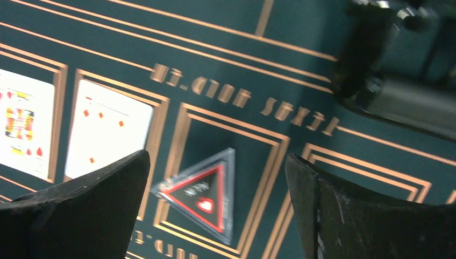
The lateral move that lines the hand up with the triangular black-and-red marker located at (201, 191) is 12 mm left.
